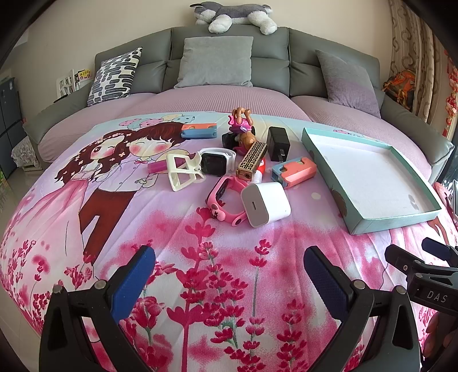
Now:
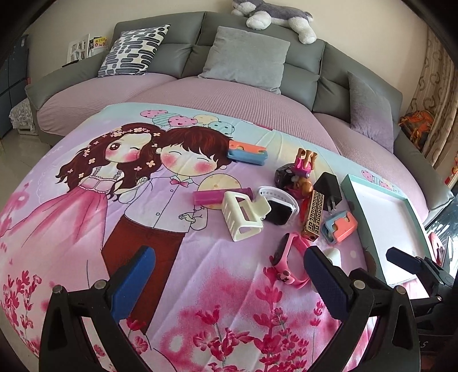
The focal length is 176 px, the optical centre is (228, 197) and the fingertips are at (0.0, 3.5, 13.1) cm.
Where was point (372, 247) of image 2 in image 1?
[337, 185]
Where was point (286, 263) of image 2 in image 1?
[215, 198]
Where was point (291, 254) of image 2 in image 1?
[230, 195]
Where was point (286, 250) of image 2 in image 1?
[215, 189]
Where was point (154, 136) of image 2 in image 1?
[126, 136]
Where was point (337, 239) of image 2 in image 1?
[287, 179]
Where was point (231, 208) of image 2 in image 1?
[168, 164]
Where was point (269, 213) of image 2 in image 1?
[201, 162]
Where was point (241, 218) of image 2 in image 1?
[173, 167]
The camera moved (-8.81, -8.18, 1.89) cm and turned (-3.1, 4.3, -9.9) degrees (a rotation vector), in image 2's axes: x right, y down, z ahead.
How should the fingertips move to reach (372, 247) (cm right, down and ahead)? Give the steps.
Match in image 1: (337, 185)
Lens distortion: too large to triangulate
Estimated depth ≈ 19.1 cm
Right of the camera ≈ 21.7 cm
Down from the camera ≈ 7.6 cm
From the fingertips = (right, down, depth) - fingertips = (21.7, 7.6, 19.1) - (0.0, 3.5, 13.1) = (21.7, 4.1, 6.0) cm
Would closing now pinch that exact spot? no
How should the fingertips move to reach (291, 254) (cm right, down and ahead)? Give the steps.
Match in image 1: (230, 195)
Lens distortion: too large to triangulate
Estimated depth ≈ 19.5 cm
Right of the camera ≈ 7.7 cm
Down from the camera ≈ 7.0 cm
From the fingertips = (right, down, depth) - fingertips = (7.7, 7.0, 19.5) - (0.0, 3.5, 13.1) = (7.7, 3.5, 6.4) cm
Would closing now pinch that exact spot? no
